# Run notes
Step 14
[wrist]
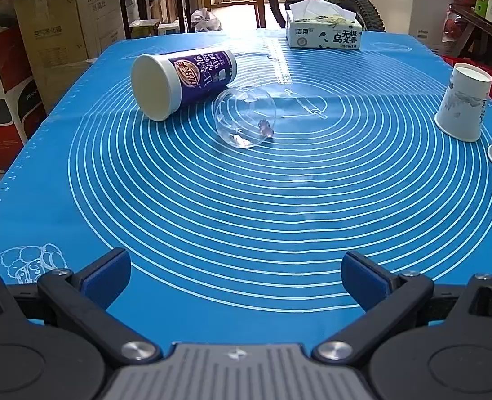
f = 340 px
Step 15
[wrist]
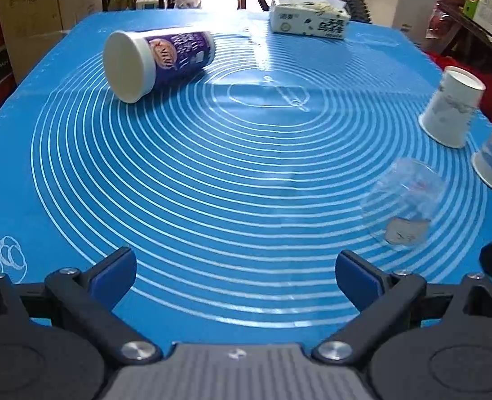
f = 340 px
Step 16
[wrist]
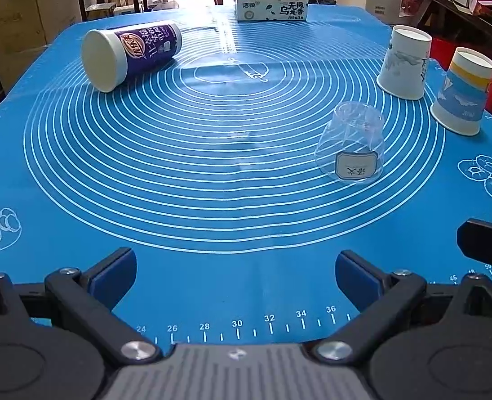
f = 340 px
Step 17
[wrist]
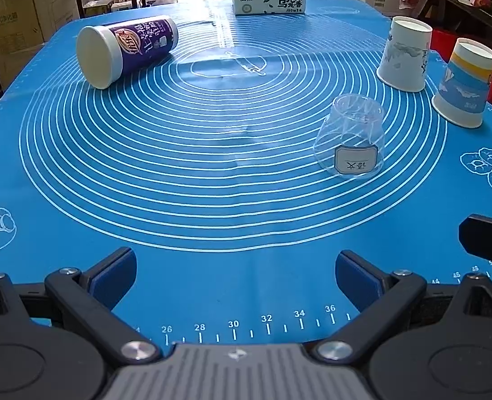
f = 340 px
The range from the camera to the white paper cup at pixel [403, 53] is 34 centimeters.
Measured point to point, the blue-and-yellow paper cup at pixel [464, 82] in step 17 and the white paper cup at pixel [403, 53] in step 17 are 8 centimeters apart.
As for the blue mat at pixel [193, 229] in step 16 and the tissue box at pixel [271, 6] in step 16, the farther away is the tissue box.
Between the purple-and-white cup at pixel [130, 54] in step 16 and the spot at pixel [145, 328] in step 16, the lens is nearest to the spot at pixel [145, 328] in step 16.
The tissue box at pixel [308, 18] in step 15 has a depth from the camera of 51 centimeters.
